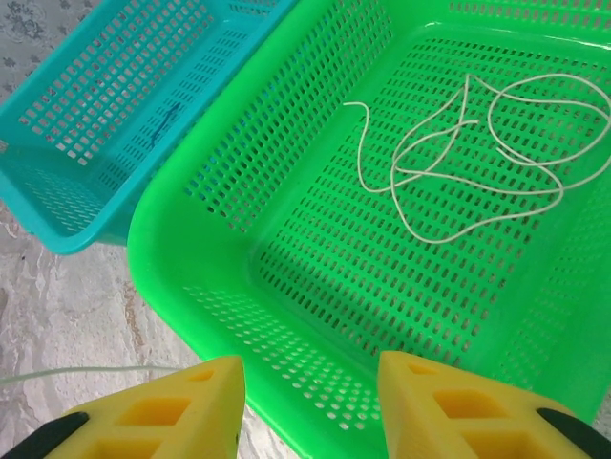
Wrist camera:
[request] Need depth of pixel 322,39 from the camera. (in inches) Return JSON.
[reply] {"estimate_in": 11.9}
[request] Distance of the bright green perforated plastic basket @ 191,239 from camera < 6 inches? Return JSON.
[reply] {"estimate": false}
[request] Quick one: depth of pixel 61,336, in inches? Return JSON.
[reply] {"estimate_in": 14.2}
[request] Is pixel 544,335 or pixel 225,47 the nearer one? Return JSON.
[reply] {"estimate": "pixel 544,335"}
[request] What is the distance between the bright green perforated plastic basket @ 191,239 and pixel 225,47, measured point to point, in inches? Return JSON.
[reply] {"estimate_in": 12.2}
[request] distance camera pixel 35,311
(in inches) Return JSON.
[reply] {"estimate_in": 15.3}
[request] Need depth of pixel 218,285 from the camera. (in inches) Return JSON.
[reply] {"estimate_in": 10.4}
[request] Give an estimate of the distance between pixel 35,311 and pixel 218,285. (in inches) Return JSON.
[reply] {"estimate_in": 10.2}
